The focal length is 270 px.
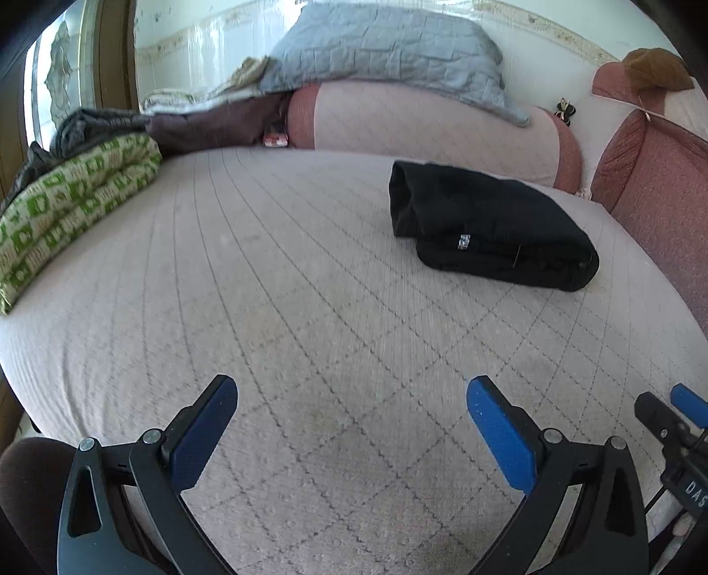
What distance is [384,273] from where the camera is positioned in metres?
0.23

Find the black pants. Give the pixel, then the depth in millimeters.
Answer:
(491, 225), 215 millimeters

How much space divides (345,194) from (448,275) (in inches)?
7.68

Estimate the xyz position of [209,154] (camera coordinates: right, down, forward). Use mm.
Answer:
(-357, -358, 540)

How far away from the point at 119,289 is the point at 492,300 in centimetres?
35.0

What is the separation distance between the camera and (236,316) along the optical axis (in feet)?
0.60

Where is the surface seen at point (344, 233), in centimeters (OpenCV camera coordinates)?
(-0.8, -6.7, 27.7)

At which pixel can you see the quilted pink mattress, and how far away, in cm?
(287,287), 21.2 cm

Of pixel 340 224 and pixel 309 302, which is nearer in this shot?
pixel 309 302

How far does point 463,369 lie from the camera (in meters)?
0.16

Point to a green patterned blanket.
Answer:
(66, 208)

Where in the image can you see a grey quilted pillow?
[385,48]

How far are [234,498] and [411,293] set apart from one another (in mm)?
188

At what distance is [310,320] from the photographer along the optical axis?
189mm

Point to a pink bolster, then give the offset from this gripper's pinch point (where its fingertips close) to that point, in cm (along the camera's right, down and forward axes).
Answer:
(425, 128), offset (17.0, -42.8, 39.5)

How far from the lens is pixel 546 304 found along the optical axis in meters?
0.21

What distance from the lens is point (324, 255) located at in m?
0.25

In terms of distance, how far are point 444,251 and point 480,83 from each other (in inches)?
20.07

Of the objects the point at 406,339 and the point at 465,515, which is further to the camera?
the point at 406,339

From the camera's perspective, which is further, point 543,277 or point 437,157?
point 437,157

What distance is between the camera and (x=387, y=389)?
0.15m

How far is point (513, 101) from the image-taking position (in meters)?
0.43
